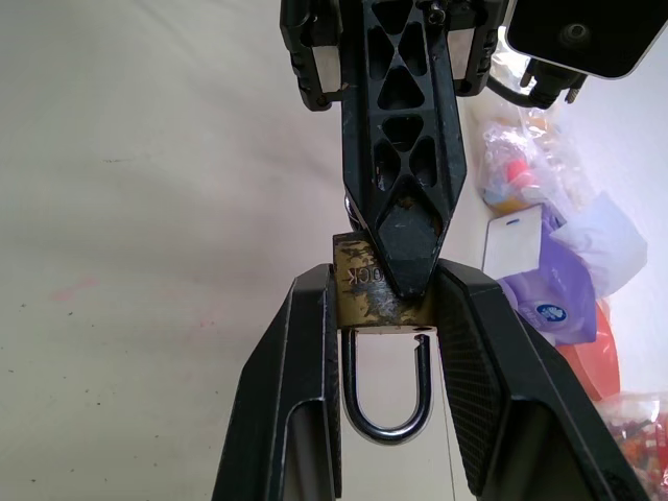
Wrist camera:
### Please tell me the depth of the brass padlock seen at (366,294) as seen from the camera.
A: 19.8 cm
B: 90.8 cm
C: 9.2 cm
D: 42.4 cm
C

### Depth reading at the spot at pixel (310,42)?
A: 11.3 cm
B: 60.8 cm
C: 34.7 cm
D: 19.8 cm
A

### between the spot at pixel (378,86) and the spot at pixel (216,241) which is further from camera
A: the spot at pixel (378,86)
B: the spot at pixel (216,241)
B

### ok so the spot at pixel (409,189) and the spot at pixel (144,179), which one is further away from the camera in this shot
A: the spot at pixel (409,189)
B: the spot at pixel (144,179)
B

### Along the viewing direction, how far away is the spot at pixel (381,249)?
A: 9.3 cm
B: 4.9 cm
A

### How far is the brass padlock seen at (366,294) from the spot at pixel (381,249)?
1.1 cm

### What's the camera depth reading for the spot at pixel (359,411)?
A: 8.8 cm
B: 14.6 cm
A

